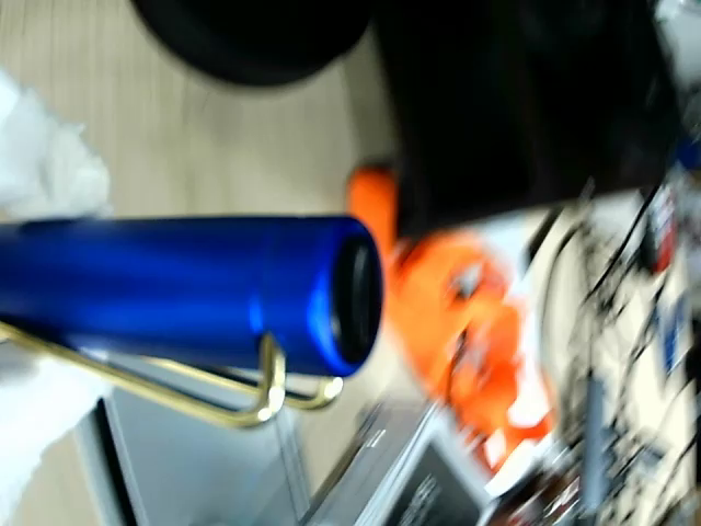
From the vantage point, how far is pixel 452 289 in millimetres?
405

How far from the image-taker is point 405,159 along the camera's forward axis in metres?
0.37

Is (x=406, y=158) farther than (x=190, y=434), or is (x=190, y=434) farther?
(x=406, y=158)

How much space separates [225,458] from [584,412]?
338 mm

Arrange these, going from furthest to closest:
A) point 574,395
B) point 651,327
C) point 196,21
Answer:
point 651,327
point 574,395
point 196,21

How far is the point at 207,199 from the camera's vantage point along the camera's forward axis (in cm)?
30.1

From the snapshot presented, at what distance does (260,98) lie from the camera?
32.8cm

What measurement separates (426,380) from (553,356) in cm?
15.2

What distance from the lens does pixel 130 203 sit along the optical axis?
0.893 feet

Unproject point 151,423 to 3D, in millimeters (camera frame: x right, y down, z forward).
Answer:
(-101, 64, 265)

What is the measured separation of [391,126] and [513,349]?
0.17 m

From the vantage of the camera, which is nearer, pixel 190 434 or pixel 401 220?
pixel 190 434

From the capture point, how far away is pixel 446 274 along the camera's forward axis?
0.40m

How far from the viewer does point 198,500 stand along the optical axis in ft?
0.90

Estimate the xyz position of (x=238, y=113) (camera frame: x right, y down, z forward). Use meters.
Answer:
(-0.073, -0.084, 0.318)

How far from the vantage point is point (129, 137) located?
0.27 m

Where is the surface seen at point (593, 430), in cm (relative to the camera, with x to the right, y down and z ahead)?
(18.4, 13.1, 52.5)

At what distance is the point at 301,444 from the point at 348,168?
15.5cm

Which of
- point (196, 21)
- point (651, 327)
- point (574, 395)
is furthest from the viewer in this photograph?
point (651, 327)

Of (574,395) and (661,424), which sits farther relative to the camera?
(661,424)

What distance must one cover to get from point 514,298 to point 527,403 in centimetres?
7.8

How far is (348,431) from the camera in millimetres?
349

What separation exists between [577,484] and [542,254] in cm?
19.6
